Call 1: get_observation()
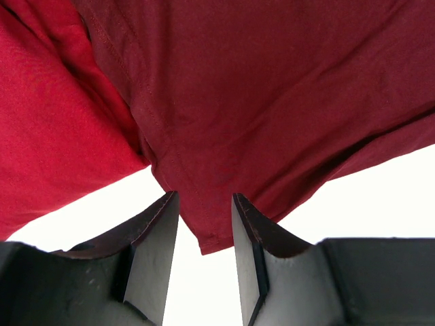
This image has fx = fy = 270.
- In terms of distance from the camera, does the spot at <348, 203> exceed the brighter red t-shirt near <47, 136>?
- yes
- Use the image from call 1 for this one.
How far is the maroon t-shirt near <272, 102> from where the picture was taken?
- roughly 20.5 centimeters
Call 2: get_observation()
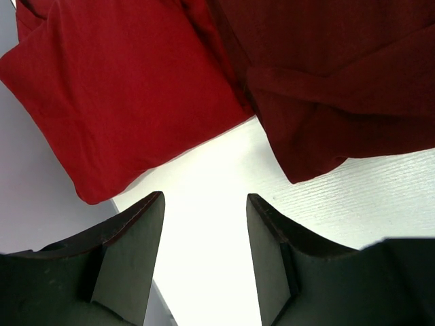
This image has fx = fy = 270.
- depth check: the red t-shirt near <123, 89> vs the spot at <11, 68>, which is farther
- the spot at <11, 68>
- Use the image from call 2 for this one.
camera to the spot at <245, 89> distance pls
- roughly 22.6 centimeters
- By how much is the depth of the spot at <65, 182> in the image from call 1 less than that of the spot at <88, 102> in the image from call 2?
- 8.5 centimeters
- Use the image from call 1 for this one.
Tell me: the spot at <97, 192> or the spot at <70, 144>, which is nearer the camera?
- the spot at <70, 144>
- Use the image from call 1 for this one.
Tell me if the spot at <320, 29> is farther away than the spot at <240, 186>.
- no
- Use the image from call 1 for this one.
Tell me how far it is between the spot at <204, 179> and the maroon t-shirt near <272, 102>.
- roughly 8.8 centimeters
